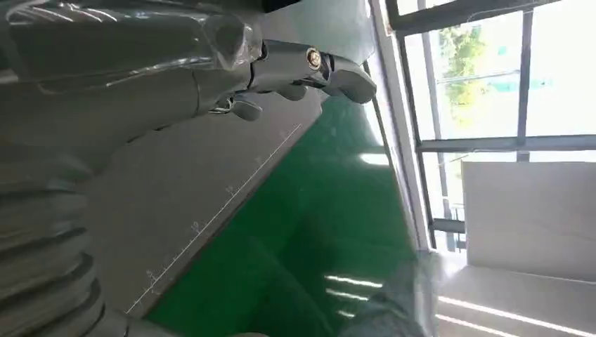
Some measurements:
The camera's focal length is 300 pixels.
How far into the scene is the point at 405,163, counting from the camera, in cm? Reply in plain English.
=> Measured from the camera, the point at 405,163 is 282.5 cm away.
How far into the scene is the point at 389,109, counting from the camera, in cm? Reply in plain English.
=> Measured from the camera, the point at 389,109 is 269.3 cm away.
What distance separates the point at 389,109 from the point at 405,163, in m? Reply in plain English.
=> The actual distance between the point at 389,109 and the point at 405,163 is close to 0.537 m.
